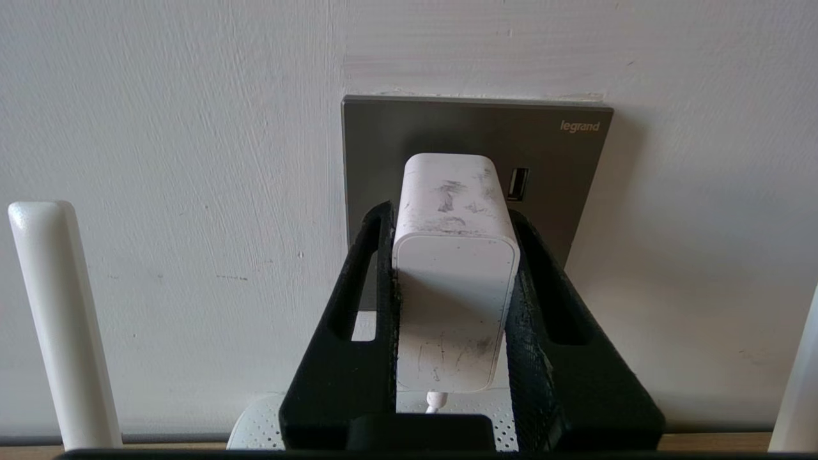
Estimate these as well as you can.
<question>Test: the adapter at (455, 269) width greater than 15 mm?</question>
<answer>Yes.</answer>
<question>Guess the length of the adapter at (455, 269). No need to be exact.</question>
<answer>It's 72 mm long.</answer>
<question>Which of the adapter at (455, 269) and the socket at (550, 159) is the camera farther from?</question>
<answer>Probably the socket.</answer>
